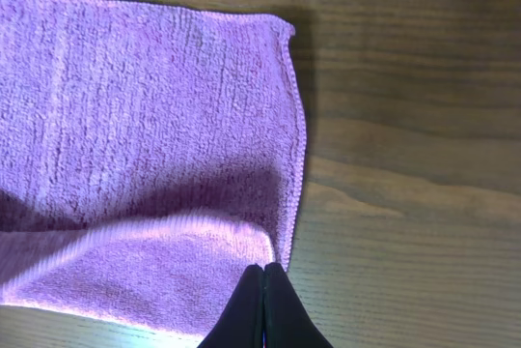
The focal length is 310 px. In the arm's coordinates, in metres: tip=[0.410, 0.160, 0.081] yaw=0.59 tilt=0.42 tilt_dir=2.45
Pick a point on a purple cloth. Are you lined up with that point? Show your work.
Purple cloth: pixel (130, 125)
Where the gripper would land: (279, 229)
Gap right in the image ~ -0.091 m
Gap up in the image ~ 0.061 m
Image right, in the arm's axes = (cos(yaw), sin(yaw)) = (cos(0.59), sin(0.59)) = (0.831, 0.556)
Image up, in the arm's axes = (-sin(yaw), cos(yaw)) = (-0.556, 0.831)
Move = gap right * image right + gap up * image up = -0.091 * (0.831, 0.556) + 0.061 * (-0.556, 0.831) = (-0.110, 0.000) m
Goal = tip + move = (0.410, 0.160) + (-0.110, 0.000) = (0.300, 0.160) m
Length of the move = sqrt((-0.110)**2 + 0.000**2) = 0.110 m
Lined up (within 0.02 m)? 0.110 >= 0.02, so no
